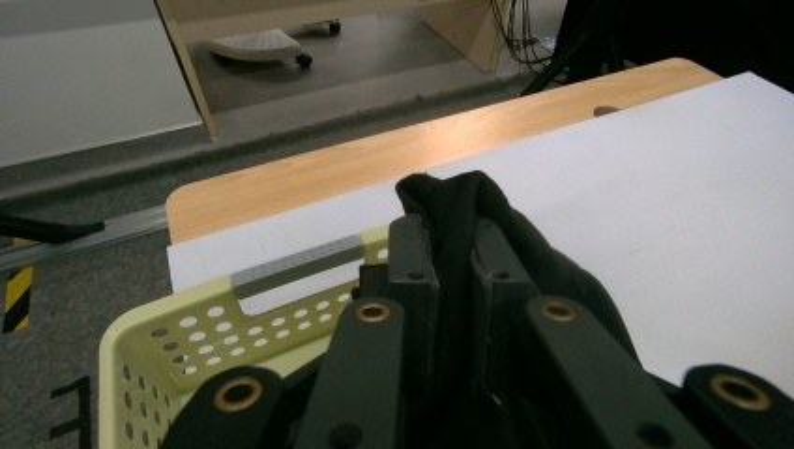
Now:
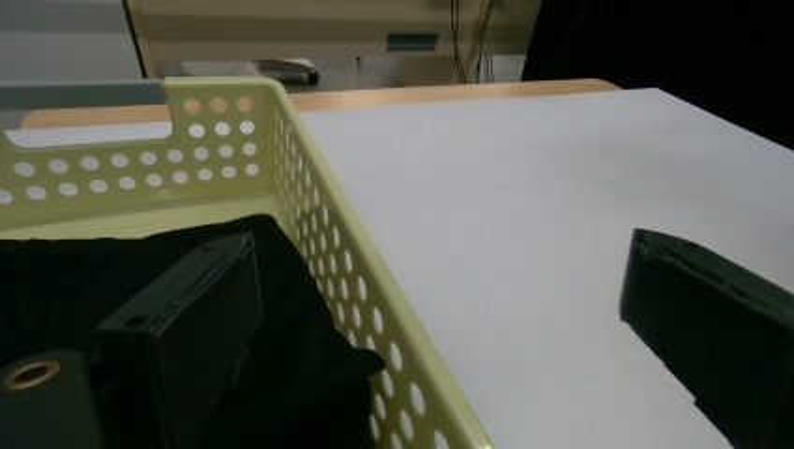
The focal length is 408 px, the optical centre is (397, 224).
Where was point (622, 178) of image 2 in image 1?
[739, 222]
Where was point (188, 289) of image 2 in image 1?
on the gripper
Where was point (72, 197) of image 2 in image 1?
[283, 338]
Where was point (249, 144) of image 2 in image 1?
hidden
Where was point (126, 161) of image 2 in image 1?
[326, 304]
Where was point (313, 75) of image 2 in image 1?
[335, 25]
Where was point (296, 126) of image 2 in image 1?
hidden
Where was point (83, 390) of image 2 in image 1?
on the gripper
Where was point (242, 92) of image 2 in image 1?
hidden
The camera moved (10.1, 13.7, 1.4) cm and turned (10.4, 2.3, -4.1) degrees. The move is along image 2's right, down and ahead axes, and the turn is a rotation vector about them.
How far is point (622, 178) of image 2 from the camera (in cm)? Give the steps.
Match in image 1: (739, 222)
Lens distortion: small
Corrected for the turn = (739, 222) rotated by (-10.4, -2.3, 4.1) degrees = (715, 319)
Shift in y = 319 - 178 = 141 px
Pixels from centre = 319 - 224 = 95 px
Depth = (focal length * move down - pixels from centre * move ahead) / shift = (408 * 13.7 - 95 * 1.4) / 141 = (5589.6 - 133) / 141 = 5456.6 / 141 = 38.7 cm
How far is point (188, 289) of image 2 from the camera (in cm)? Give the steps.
Match in image 1: it moves with the camera, so can't triangulate
Depth by eye ≈ 6.8 cm
